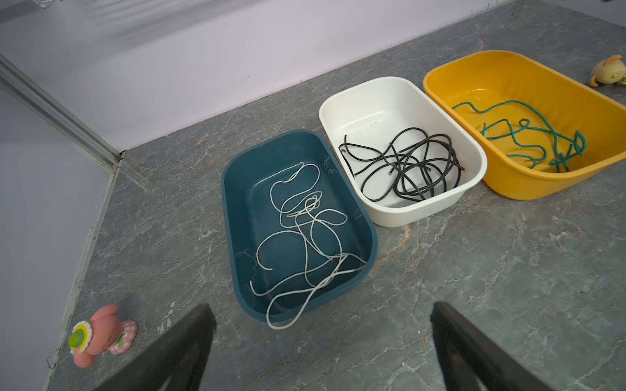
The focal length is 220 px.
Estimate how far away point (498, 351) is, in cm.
6.7
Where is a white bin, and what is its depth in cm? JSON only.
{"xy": [370, 111], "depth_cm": 42.4}
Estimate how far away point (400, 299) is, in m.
0.259
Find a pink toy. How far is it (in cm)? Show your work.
Position in the image: (101, 334)
Endpoints: (94, 314), (109, 350)
Size in pixels = sqrt((109 - 94)^2 + (350 - 314)^2) = 39 px
Actual size: about 4.5 cm
Depth = focal length * actual size / size in pixels = 220 * 4.5 / 39 = 25.4 cm
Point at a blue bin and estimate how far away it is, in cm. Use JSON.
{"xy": [248, 175], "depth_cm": 37.4}
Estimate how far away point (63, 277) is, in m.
0.396
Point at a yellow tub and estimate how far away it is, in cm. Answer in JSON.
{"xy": [487, 78], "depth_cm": 39.5}
